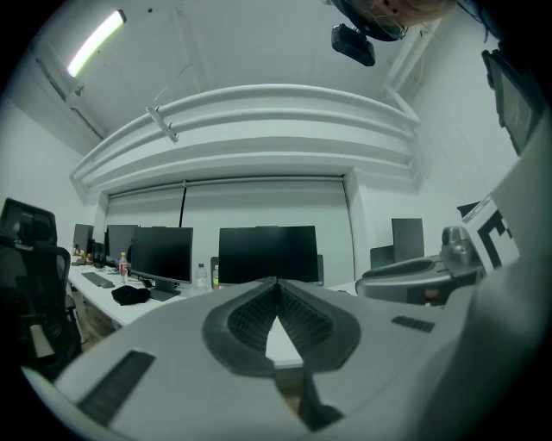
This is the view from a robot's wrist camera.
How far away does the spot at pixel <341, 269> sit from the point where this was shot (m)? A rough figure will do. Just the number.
1.10

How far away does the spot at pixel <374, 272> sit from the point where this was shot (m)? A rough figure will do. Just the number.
0.14

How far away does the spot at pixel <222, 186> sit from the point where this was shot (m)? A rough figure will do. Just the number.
1.25

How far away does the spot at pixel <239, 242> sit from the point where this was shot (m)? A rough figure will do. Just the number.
0.68

